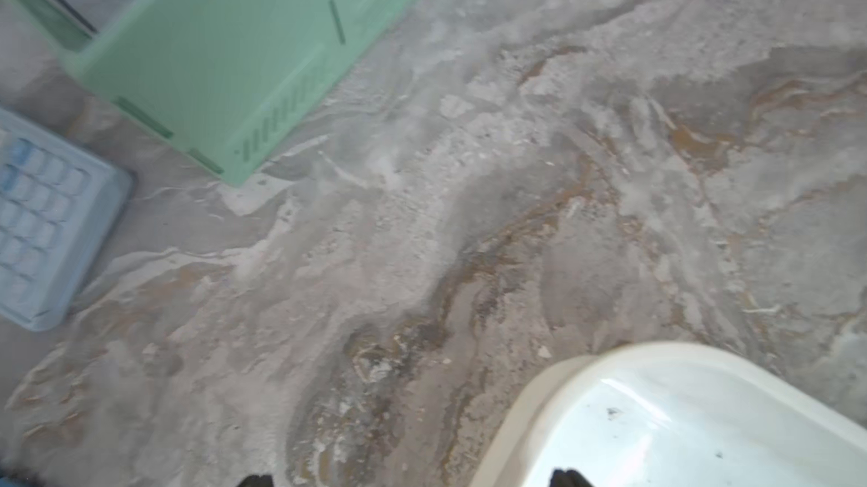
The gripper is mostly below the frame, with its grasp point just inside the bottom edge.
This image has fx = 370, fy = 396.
**Question:** Please report the left/right offset of the calculator at (4,202) from the gripper.
**Answer:** Left 18.5 centimetres.

**Question:** The calculator at (4,202) relative to the end effector axis, up/down, as seen from the wrist camera?
**Answer:** Up 3.9 centimetres.

**Question:** how much further forward from the fingertips to the calculator at (4,202)
**Answer:** About 10.3 centimetres.

